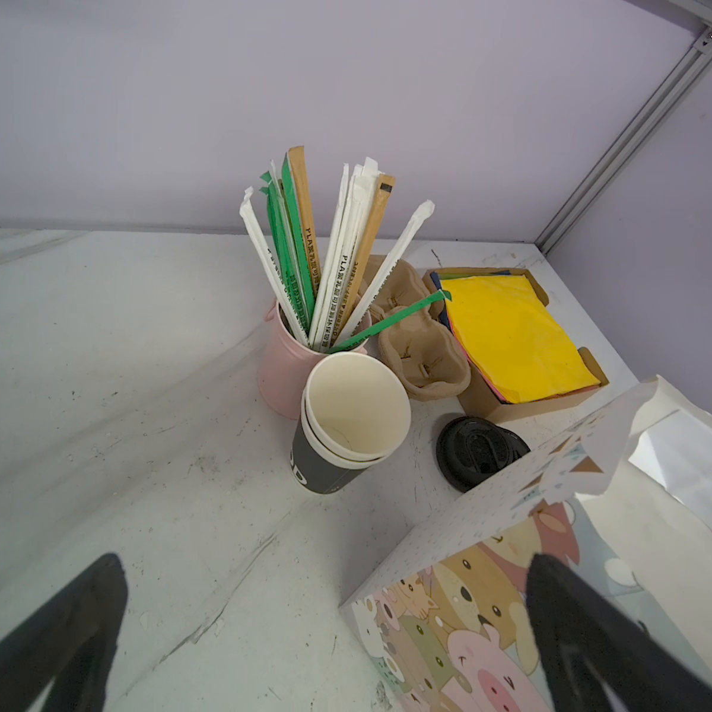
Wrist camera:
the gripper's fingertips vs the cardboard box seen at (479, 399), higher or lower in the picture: lower
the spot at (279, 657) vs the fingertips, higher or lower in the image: lower
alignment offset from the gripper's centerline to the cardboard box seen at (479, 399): right: 7.0 inches, down: 7.1 inches
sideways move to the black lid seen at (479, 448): right: 6.5 inches
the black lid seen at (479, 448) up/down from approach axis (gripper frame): down: 8.1 inches
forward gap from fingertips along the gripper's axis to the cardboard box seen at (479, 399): 13.7 inches
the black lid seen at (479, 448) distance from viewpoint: 17.7 inches
